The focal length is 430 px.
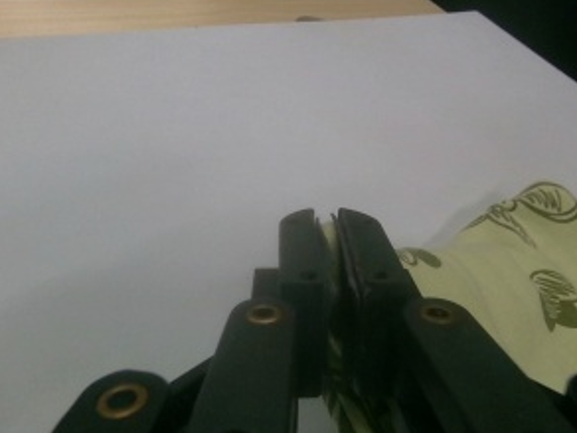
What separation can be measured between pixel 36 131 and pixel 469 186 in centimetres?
25.9

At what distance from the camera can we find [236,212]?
215 millimetres

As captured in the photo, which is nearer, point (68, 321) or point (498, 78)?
point (68, 321)

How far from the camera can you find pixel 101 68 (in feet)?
0.843

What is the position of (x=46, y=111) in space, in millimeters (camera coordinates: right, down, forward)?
(-126, -55, 222)

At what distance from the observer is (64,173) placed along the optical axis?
0.658ft

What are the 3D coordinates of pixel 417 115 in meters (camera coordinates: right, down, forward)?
(0.099, -0.077, 0.328)

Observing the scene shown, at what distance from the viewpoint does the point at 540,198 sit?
0.254 m

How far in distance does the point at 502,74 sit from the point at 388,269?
0.423 m

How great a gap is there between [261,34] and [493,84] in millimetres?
226

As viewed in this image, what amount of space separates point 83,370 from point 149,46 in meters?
0.216

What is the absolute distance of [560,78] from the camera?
46.9 centimetres

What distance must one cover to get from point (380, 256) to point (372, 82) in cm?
28.0

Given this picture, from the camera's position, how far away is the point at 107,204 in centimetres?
19.7

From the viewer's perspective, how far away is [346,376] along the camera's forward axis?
3.46 inches

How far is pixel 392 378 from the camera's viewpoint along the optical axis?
0.079 meters

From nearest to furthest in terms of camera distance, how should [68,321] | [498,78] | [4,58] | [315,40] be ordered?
[68,321], [4,58], [315,40], [498,78]

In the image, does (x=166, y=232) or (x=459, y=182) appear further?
(x=459, y=182)

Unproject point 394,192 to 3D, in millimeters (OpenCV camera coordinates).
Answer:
(64, -14, 261)

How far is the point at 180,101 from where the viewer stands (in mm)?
258

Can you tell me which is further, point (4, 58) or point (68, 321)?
point (4, 58)

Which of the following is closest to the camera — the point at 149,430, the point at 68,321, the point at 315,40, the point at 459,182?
the point at 149,430

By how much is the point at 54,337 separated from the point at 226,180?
0.359 feet
